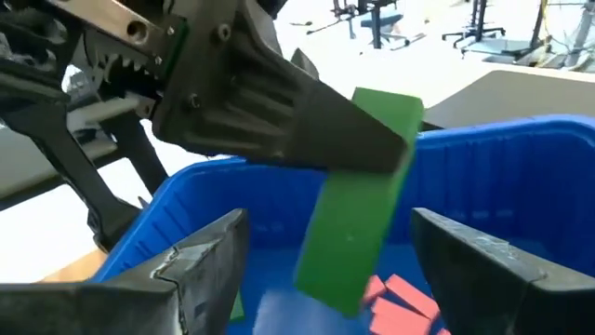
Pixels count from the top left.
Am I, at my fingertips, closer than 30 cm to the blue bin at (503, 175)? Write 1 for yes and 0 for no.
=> 0
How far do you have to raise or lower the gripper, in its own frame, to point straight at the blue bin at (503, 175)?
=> down by 8.7 cm
